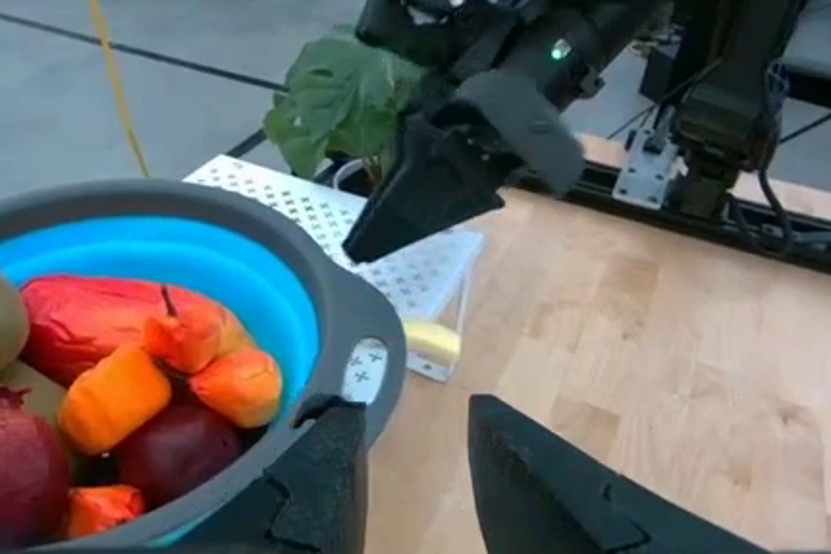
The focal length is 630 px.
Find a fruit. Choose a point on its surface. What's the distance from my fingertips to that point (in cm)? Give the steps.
Where the fingertips would meet: at (413, 416), depth ~ 11.0 cm
Fruit: at (64, 408), depth ~ 22.9 cm
Ahead = object depth - fingertip depth = 22.9 - 11.0 = 11.9 cm
Right of the fingertips ~ -11.7 cm
Down from the fingertips ~ 1.8 cm
Distance = sqrt(ahead**2 + right**2 + down**2) = sqrt(11.9**2 + (-11.7)**2 + 1.8**2) = 16.8 cm
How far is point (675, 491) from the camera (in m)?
0.434
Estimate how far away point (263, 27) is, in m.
3.538
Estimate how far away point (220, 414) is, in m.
0.250
